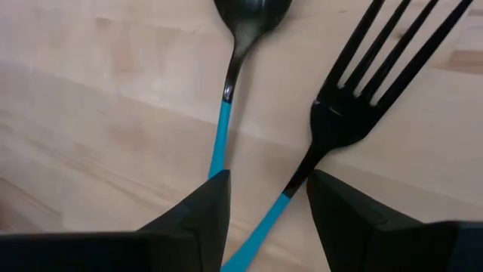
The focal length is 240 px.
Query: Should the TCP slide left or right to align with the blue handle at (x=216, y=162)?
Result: Left
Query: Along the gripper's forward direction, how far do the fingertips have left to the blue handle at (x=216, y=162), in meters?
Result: 0.007 meters
